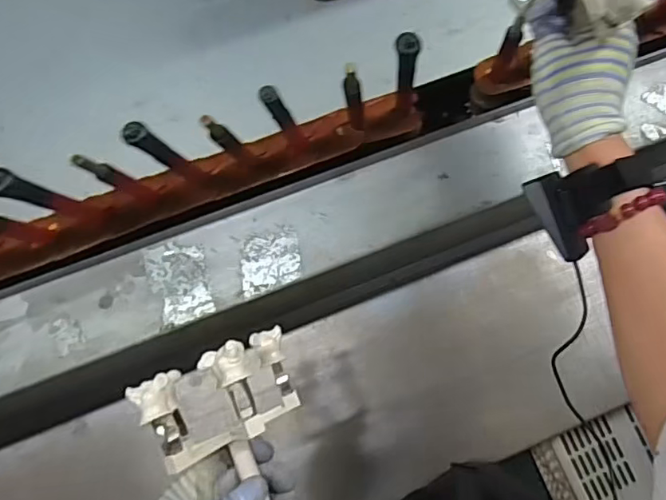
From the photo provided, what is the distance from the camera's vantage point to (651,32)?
0.510 meters

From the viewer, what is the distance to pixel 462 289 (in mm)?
704

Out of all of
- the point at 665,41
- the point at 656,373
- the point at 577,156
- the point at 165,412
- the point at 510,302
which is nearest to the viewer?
the point at 656,373

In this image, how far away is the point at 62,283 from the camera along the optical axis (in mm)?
590

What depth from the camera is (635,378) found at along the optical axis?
12.86 inches

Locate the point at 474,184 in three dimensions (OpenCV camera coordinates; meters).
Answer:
(0.151, -0.069, 0.542)

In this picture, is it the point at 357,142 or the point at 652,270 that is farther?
the point at 357,142

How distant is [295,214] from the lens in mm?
566

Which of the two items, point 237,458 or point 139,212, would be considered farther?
point 139,212

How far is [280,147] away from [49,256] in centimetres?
23.5

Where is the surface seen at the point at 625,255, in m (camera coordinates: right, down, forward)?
(0.196, 0.004, 0.330)

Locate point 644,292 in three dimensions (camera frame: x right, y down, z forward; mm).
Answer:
(202, 28, 319)

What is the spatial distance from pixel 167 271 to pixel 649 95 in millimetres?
544

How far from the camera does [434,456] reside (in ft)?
2.481

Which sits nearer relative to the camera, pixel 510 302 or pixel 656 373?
pixel 656 373

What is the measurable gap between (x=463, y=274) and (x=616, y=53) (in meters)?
0.406

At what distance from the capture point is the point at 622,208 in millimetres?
321

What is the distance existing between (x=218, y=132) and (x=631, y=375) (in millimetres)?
365

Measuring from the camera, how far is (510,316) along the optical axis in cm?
69.3

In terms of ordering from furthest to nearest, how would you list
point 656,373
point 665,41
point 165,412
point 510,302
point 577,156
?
point 510,302 > point 665,41 > point 165,412 > point 577,156 > point 656,373

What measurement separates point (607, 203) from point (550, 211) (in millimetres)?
58

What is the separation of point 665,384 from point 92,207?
50.9 centimetres

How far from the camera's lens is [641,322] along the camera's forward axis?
32.0cm
